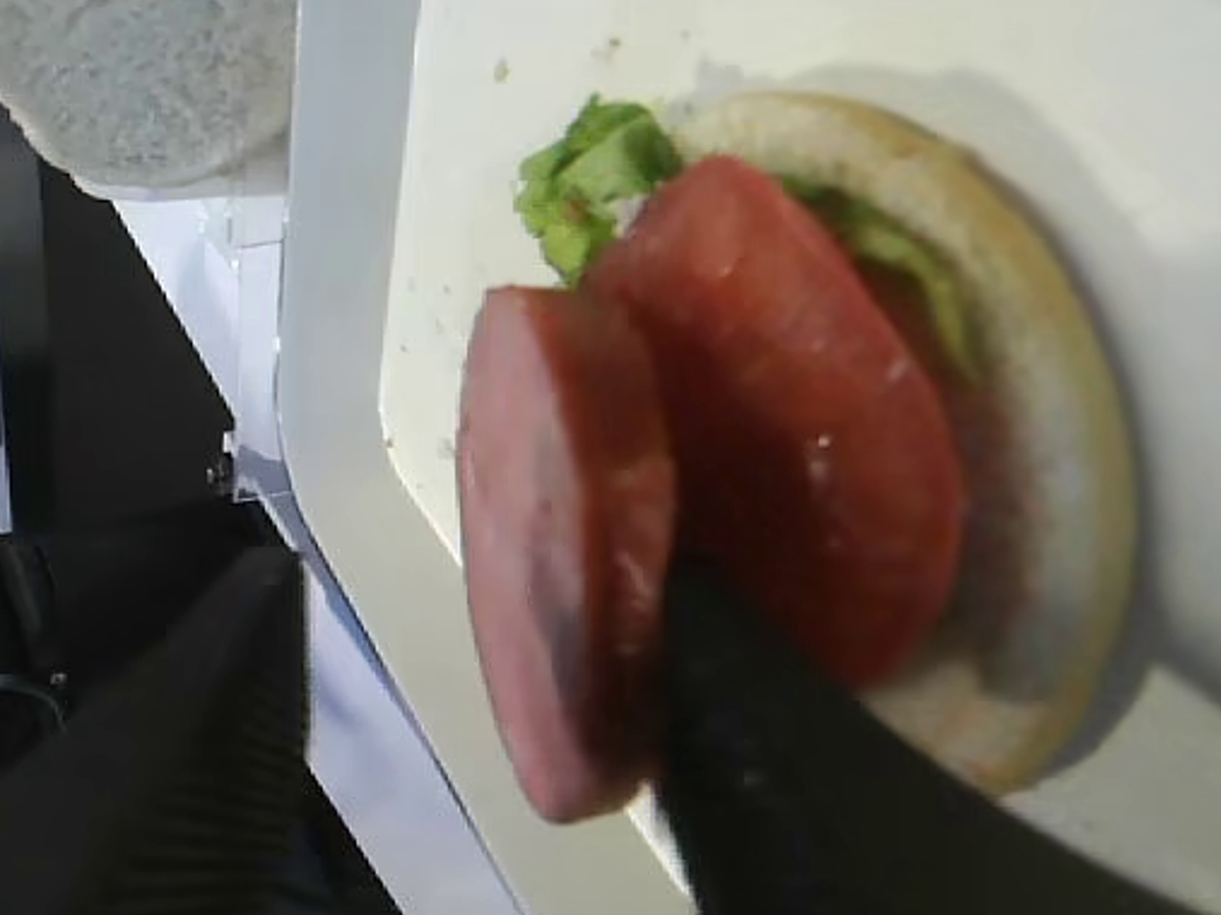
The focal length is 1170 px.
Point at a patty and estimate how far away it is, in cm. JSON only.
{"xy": [569, 574], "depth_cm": 11.0}
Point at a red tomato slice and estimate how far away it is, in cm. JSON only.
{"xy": [788, 429], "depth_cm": 12.5}
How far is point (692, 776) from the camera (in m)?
0.104
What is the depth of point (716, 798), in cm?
9.6
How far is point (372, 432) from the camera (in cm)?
29.7
